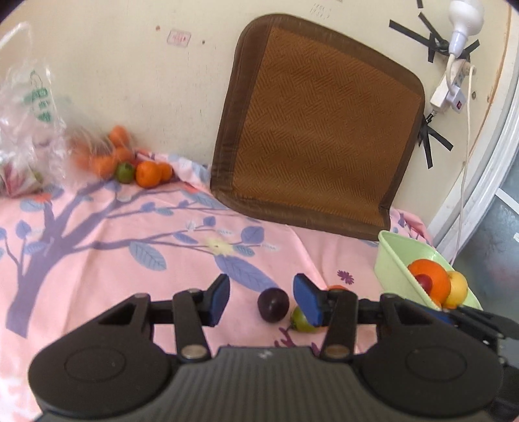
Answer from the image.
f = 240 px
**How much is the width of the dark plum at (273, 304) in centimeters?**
2.7 centimetres

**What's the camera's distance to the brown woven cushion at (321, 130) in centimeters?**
38.0 centimetres

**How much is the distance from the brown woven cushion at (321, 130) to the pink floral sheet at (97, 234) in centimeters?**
35.9 centimetres

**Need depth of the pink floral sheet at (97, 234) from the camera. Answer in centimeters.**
19.4 centimetres

